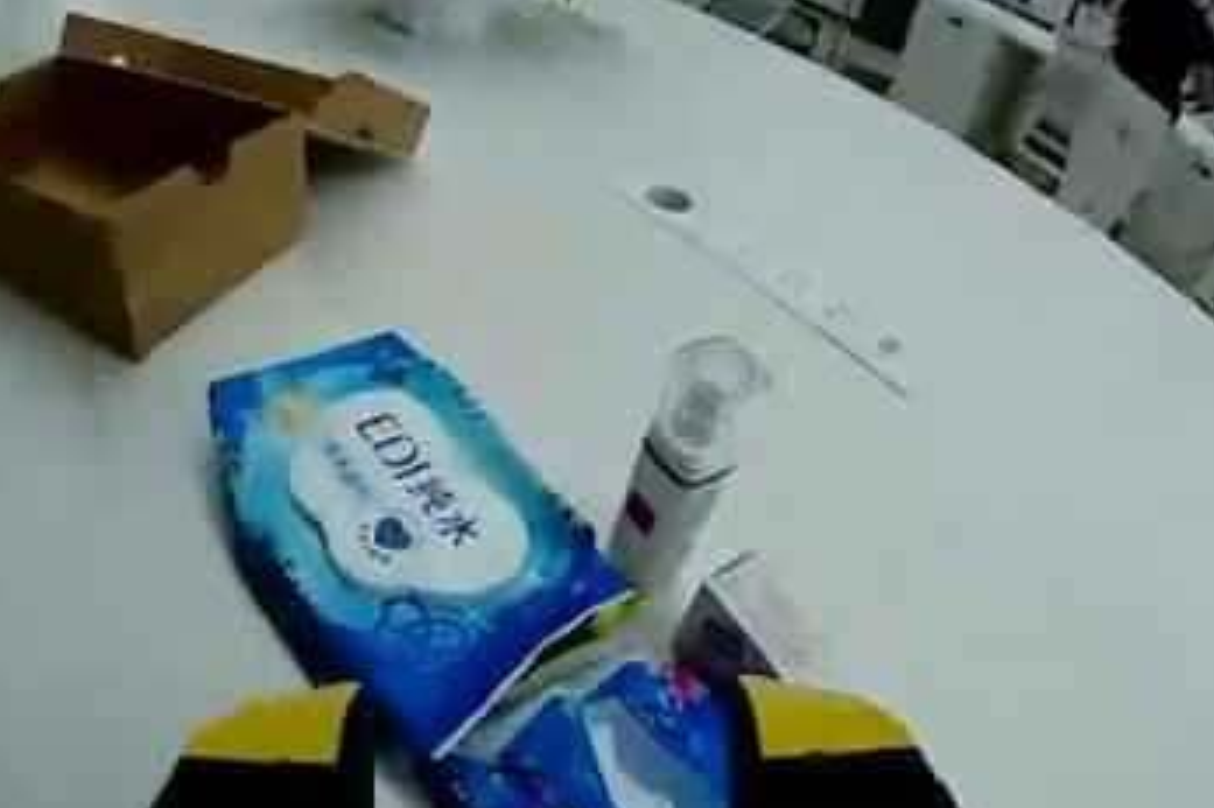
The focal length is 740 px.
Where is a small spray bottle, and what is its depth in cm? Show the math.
Pixel: (687, 459)
Endpoints: (640, 446), (721, 479)
Size in the image = √((721 − 640)² + (479 − 446)²) = 87 px
True size ≈ 3.1 cm
Depth = focal length × true size / size in the image = 740 × 3.1 / 87 = 26.4 cm
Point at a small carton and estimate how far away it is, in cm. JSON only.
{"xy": [739, 627], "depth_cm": 23.1}
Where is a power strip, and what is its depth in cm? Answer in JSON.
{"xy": [662, 204], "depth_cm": 56.8}
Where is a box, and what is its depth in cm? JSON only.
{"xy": [117, 222], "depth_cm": 31.0}
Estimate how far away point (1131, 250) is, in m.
2.039
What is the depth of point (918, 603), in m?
0.316
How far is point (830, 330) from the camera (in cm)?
47.3
